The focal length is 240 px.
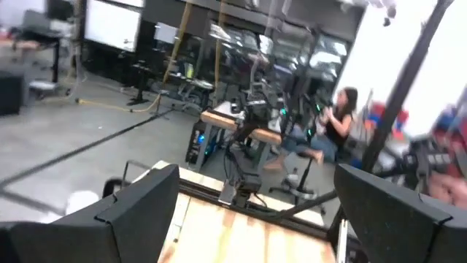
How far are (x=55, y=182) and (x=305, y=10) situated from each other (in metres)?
4.20

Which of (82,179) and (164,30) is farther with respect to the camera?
(164,30)

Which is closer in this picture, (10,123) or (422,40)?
(422,40)

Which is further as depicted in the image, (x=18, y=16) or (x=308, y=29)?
(x=308, y=29)

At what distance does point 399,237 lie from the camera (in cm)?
7.0

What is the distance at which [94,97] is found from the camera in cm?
384.0

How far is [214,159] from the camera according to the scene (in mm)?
2953

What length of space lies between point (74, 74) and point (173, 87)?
1.57m

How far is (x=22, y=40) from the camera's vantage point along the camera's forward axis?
8.708ft

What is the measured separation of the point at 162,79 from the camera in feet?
13.36

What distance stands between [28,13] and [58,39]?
1.251 feet

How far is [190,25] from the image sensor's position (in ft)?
13.42

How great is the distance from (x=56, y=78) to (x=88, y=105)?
542 mm

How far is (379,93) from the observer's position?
4.03 metres

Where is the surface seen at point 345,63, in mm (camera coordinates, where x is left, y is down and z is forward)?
(-1905, -1206, 4050)

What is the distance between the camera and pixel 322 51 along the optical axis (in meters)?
4.05

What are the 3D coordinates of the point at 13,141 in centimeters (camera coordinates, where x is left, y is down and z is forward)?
(207.7, 6.9, 218.3)

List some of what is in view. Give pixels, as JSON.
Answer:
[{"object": "seated person", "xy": [339, 120]}]
